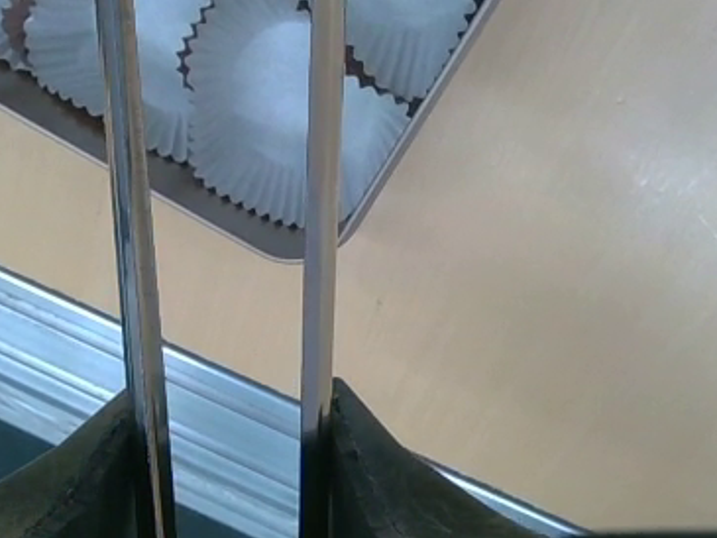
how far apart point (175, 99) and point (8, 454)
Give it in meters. approx. 0.241 m
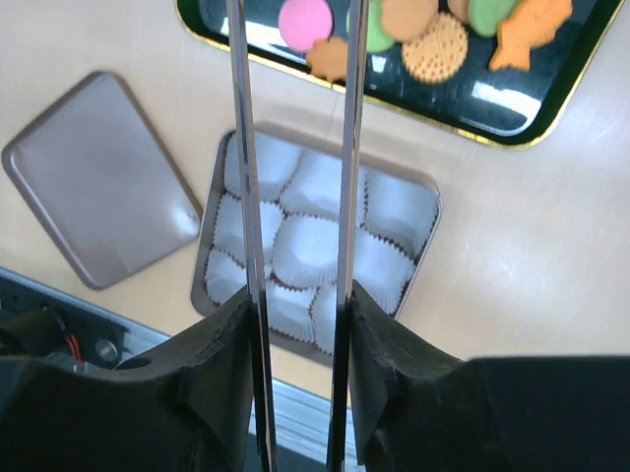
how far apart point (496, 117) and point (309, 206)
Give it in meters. approx. 0.168 m
